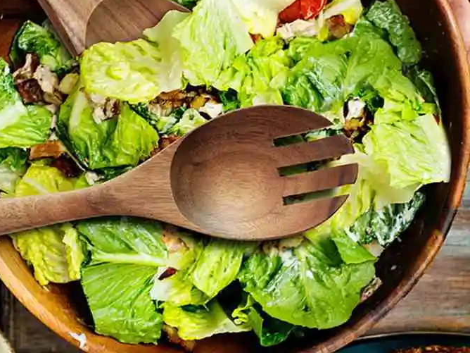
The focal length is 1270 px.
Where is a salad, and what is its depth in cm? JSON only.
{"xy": [195, 81], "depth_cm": 74.4}
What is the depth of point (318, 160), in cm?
74.7
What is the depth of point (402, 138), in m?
0.746
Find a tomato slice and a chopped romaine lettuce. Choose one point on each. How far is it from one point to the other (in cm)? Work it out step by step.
Tomato slice: pixel (303, 8), depth ≈ 77.4 cm
Chopped romaine lettuce: pixel (306, 285), depth ≈ 75.0 cm
Offset across the image ≈ 16.5 cm
Depth offset = 77.4 - 75.0 = 2.4 cm
Total distance = √(offset across the image² + depth offset²) = √(16.5² + 2.4²) = 16.7 cm
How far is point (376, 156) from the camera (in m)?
0.748
